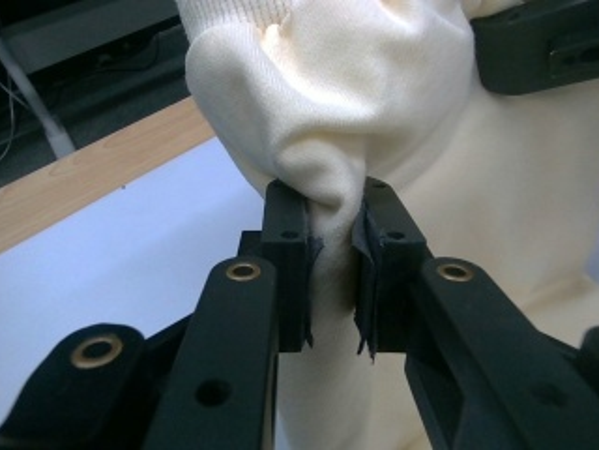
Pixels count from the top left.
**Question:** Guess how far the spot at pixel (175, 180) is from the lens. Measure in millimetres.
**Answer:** 276 millimetres

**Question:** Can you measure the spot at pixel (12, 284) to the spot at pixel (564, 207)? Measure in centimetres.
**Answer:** 27.8 centimetres

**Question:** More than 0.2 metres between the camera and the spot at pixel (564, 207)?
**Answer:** No

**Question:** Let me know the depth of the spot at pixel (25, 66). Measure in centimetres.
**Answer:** 131.7 centimetres

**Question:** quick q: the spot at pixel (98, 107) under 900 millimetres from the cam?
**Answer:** No

